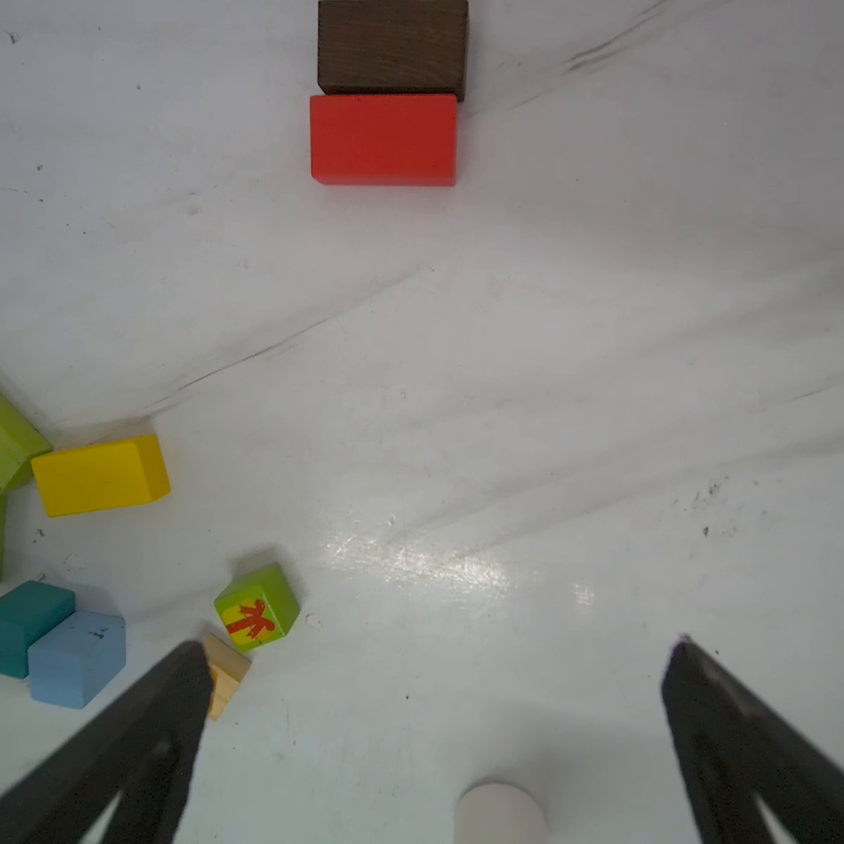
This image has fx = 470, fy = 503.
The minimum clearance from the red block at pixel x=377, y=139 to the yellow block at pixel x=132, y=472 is 5.7 inches.
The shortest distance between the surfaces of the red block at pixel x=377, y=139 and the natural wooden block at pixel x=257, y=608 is 6.9 inches.
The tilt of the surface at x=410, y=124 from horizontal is 1 deg.
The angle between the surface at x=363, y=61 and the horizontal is 1 deg.
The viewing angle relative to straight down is 15 deg.
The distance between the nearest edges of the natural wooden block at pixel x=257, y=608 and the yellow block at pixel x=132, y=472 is 2.1 inches.
